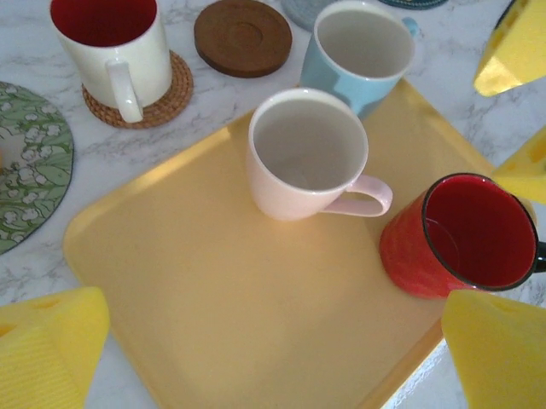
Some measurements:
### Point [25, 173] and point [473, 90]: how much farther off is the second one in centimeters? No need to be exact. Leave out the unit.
11

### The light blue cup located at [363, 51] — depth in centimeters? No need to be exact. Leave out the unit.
31

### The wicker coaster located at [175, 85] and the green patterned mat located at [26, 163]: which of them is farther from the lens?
wicker coaster

